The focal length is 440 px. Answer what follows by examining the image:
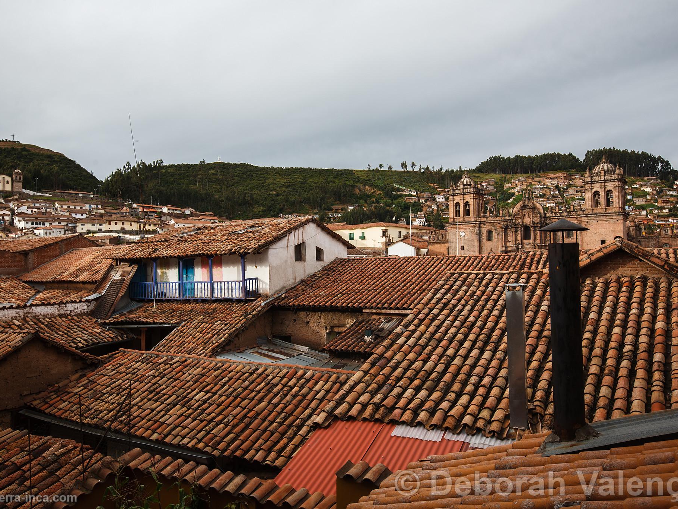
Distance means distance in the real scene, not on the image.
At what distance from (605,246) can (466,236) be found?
4933 cm

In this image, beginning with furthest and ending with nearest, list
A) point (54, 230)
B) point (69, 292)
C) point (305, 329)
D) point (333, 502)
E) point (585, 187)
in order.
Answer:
point (54, 230) → point (585, 187) → point (69, 292) → point (305, 329) → point (333, 502)

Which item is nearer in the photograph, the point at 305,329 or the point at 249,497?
the point at 249,497

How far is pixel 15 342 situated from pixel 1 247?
56.5 ft

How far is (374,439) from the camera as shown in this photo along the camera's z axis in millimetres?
5934

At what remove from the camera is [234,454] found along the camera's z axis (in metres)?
6.93

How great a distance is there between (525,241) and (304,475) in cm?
5429

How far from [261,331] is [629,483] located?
41.3 ft

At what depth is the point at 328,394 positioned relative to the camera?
7923 mm

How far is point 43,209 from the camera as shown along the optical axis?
77723mm

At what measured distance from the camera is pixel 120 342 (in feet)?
49.8

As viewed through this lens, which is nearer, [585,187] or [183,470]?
[183,470]

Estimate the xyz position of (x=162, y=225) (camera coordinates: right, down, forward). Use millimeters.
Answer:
(-27624, -4495, 69090)

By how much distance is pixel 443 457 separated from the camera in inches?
171

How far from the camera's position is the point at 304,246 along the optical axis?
686 inches

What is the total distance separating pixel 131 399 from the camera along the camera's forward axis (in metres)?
9.14

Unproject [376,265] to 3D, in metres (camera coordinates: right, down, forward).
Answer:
(1.49, 0.42, 17.59)

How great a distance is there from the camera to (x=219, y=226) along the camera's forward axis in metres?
20.4

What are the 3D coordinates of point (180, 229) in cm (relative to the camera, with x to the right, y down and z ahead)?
(-770, -121, 2143)

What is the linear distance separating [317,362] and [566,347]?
8300 mm

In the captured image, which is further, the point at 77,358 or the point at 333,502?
the point at 77,358

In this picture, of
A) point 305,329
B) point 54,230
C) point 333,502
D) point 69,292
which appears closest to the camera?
point 333,502

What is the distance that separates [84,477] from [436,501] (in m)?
3.86
